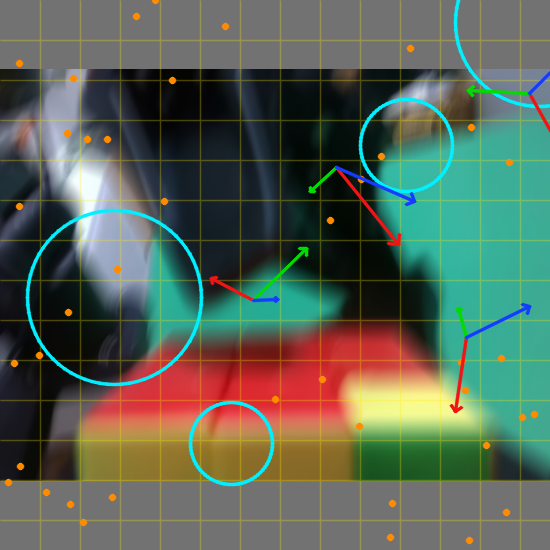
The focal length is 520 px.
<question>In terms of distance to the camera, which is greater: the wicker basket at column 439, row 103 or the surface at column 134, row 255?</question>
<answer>surface at column 134, row 255</answer>
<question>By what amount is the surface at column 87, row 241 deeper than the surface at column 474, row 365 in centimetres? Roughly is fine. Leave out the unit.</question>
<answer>98</answer>
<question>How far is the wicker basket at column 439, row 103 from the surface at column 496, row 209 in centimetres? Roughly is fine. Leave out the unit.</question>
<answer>80</answer>
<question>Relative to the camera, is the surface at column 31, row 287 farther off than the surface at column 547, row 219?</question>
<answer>Nope</answer>
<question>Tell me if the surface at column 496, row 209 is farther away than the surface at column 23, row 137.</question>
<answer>Nope</answer>
